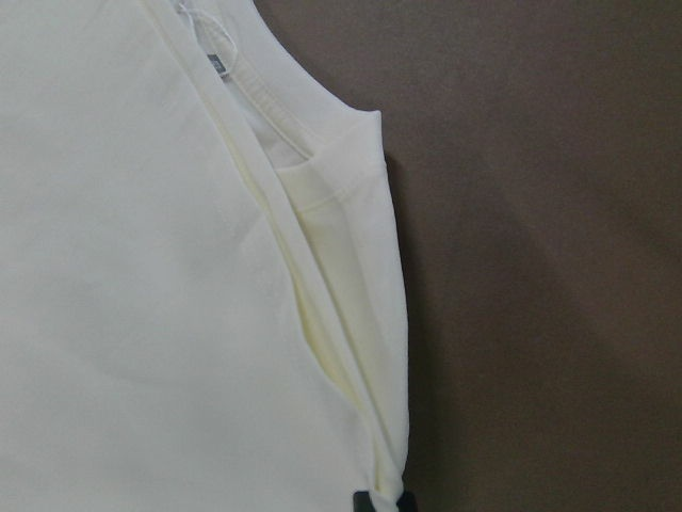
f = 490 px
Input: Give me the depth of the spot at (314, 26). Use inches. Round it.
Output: It's roughly 9 in from the lens.
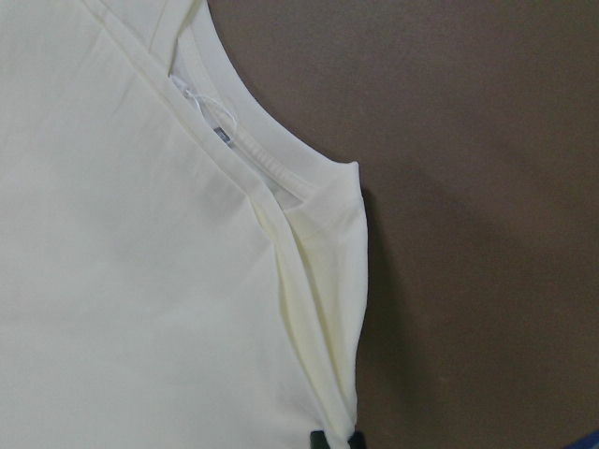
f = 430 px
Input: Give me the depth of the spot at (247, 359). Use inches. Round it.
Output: It's roughly 10 in from the lens.
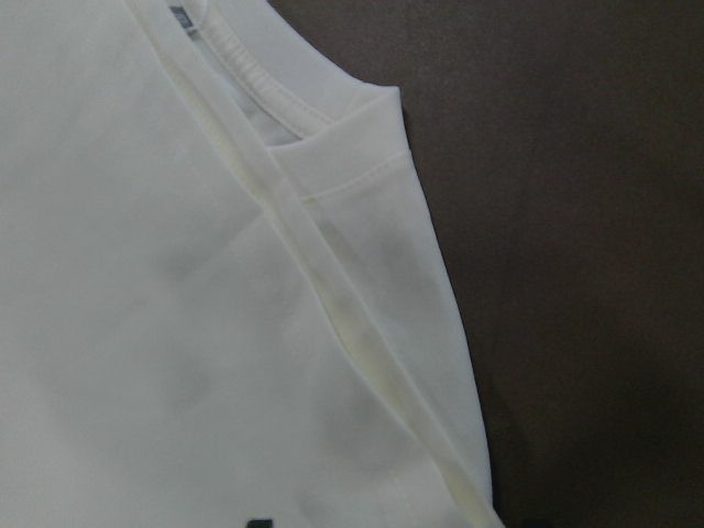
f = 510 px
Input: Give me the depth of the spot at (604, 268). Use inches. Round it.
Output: It's roughly 6 in from the lens.
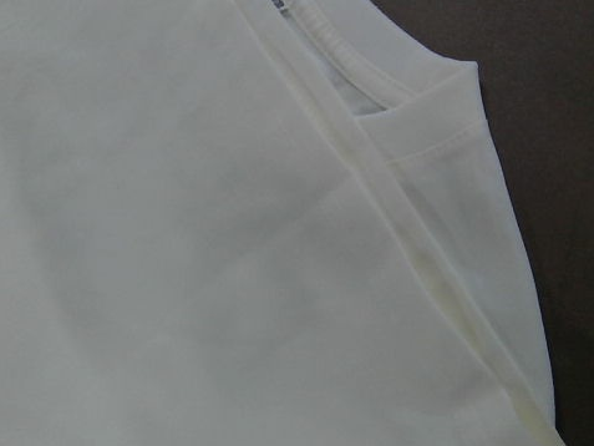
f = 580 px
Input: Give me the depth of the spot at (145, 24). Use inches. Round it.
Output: It's roughly 11 in from the lens.
